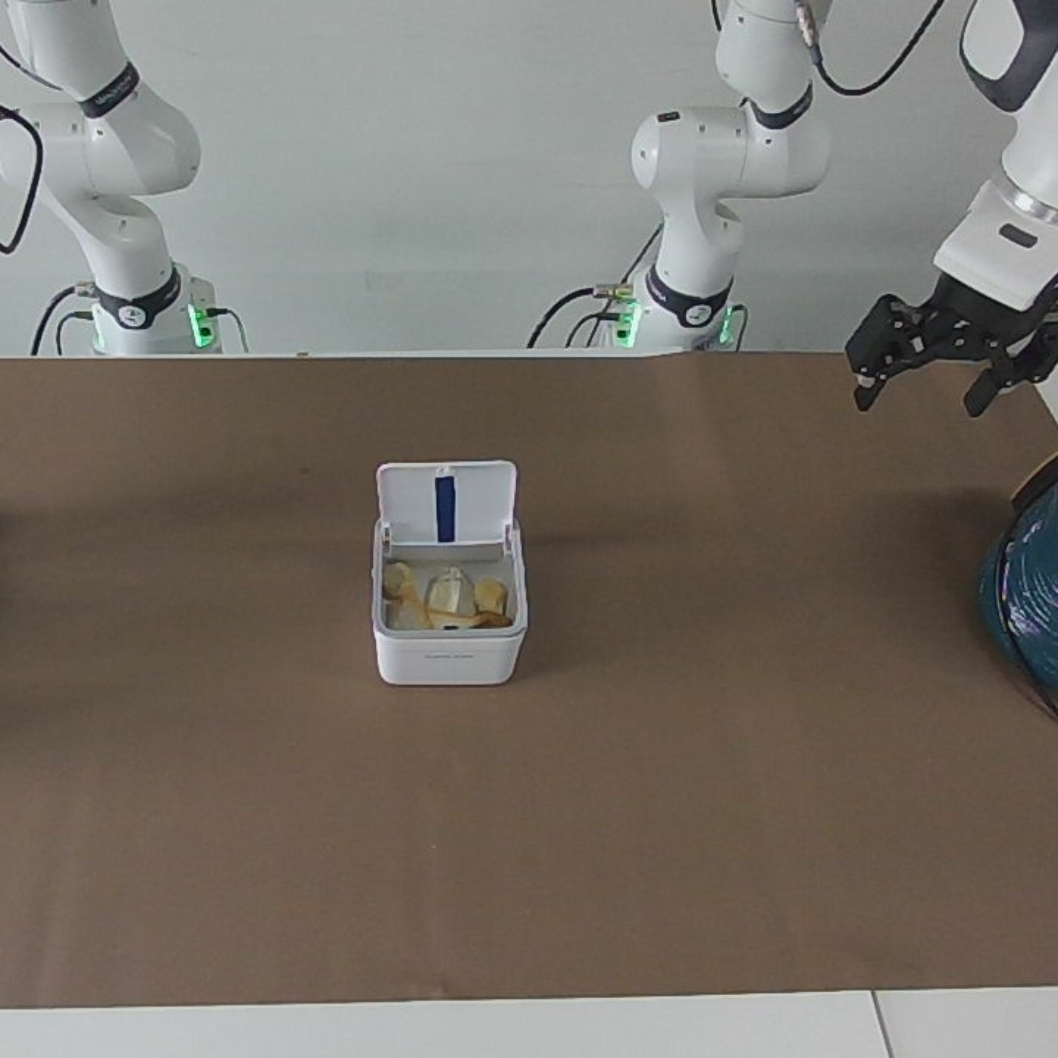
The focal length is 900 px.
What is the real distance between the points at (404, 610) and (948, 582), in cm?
63.2
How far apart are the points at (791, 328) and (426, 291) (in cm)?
86.1
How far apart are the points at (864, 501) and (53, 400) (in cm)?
103.9
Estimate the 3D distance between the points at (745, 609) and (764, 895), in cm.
31.1
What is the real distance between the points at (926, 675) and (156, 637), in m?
0.836
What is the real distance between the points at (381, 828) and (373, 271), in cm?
134.1
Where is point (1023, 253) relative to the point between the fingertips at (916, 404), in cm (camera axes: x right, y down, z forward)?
-4.1, -6.5, -19.6
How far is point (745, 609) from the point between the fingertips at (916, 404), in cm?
33.5
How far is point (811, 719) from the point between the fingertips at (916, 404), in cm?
35.9
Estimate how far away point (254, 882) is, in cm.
83.6
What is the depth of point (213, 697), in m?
0.942
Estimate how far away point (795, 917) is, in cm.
82.5
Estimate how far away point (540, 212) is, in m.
1.810
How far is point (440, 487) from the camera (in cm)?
88.0
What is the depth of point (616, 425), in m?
1.180
